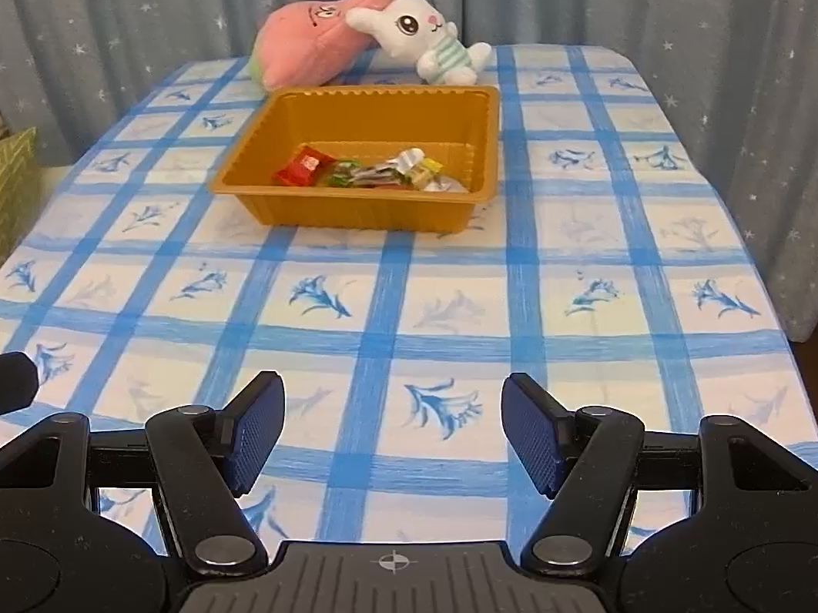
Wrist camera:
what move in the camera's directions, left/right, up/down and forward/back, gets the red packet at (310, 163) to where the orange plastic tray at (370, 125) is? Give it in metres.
0.063 right; 0.053 up; 0.053 forward
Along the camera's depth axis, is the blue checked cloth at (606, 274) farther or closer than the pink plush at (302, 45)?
closer
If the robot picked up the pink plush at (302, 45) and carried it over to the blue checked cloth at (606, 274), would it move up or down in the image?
down
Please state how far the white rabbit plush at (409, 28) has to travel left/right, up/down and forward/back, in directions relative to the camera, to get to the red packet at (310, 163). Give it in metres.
0.110 left; 0.192 down; 0.090 back
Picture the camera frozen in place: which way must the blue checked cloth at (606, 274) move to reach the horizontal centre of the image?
left
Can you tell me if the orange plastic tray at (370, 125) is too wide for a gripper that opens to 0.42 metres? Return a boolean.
False
